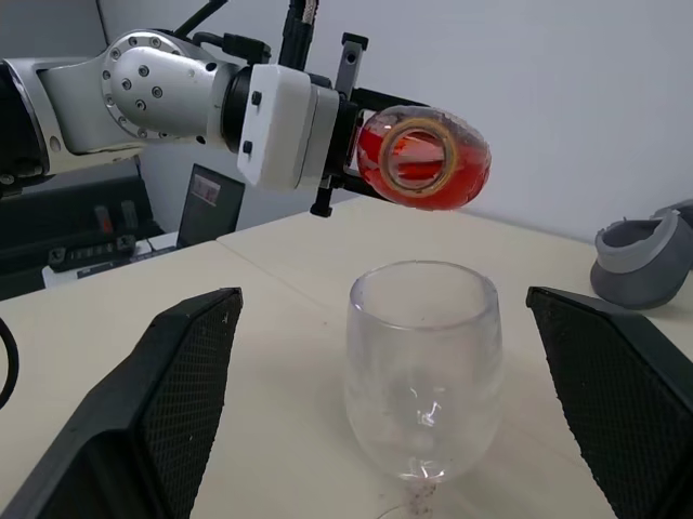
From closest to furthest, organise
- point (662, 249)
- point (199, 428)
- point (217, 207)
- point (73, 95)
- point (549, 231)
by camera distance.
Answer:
point (199, 428)
point (73, 95)
point (662, 249)
point (549, 231)
point (217, 207)

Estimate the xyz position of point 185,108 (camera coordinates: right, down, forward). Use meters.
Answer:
(-0.083, -0.082, 0.227)

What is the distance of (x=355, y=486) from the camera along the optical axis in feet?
0.910

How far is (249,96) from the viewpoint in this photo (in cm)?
19.7

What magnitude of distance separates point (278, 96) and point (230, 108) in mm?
58

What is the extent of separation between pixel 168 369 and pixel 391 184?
13.2 cm

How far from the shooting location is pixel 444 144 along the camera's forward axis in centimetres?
16.8

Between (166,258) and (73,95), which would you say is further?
(166,258)

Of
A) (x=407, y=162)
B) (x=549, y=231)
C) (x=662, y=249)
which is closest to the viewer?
(x=407, y=162)

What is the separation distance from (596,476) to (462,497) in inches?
8.61

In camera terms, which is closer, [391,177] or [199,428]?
[199,428]

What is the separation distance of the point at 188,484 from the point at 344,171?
16.6 cm

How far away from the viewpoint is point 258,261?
2.058 ft

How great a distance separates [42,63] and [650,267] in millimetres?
497

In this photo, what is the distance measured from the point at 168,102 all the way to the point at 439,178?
0.500ft

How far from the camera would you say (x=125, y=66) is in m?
0.223

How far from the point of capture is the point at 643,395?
0.064 metres

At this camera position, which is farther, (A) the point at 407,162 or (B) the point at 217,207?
(B) the point at 217,207

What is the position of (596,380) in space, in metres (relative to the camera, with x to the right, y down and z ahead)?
(0.046, 0.021, 0.075)

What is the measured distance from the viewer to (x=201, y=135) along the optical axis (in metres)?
0.238

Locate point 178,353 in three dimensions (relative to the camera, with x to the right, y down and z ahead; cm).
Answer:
(-2.6, 1.5, 6.7)

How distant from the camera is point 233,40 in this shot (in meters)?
0.228

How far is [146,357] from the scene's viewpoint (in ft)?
0.218
